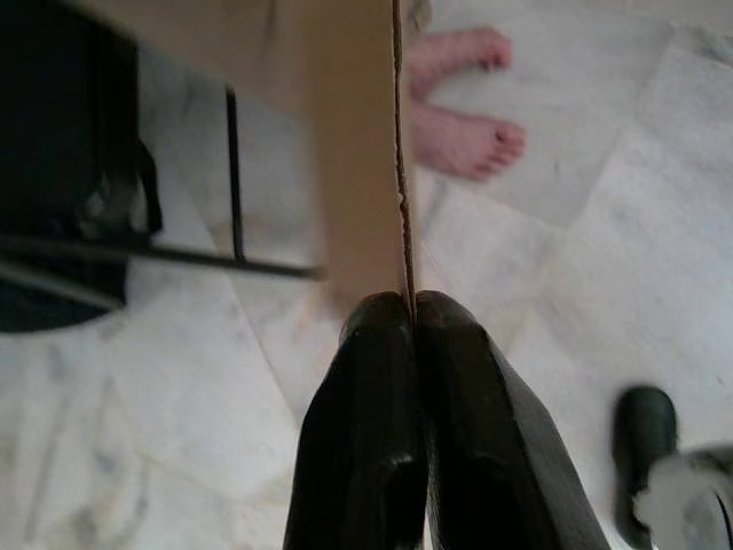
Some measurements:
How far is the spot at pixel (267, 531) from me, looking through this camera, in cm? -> 72.8
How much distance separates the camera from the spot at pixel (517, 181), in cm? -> 67.1
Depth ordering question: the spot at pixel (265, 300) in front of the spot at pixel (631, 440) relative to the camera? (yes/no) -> No
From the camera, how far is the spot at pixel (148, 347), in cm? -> 85.9
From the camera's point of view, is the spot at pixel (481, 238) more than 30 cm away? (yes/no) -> Yes
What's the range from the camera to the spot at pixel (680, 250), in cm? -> 59.3
